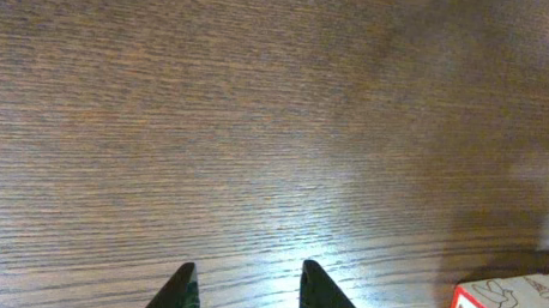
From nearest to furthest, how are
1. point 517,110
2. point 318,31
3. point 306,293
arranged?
point 306,293 → point 318,31 → point 517,110

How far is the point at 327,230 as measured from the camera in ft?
0.599

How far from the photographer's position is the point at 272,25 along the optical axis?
0.475ft

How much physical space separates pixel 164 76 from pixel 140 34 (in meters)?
0.016

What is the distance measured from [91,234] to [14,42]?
0.074 m

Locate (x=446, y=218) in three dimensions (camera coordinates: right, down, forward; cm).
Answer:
(8.7, 3.3, 20.4)

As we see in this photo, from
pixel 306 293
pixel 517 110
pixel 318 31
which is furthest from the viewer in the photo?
pixel 517 110

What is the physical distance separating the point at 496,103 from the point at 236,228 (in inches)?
5.36

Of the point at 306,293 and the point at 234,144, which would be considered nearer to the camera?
the point at 306,293

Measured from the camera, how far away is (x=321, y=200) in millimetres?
176

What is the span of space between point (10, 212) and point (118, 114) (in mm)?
54

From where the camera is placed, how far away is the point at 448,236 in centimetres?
20.8

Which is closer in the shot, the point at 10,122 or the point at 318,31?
the point at 10,122

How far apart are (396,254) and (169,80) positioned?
14.0 cm

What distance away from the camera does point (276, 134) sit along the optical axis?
15.9 cm

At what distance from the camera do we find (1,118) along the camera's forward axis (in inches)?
4.95

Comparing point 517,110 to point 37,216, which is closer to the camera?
point 37,216

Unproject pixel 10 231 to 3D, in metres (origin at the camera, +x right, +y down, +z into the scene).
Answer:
(-0.098, 0.029, 0.138)

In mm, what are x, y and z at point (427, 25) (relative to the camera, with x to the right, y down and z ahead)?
(64, -54, 165)

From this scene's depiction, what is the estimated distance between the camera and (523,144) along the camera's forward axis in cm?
20.3

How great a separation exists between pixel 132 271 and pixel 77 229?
0.029 meters

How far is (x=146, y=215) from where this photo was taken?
153mm

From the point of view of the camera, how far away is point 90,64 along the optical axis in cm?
12.9
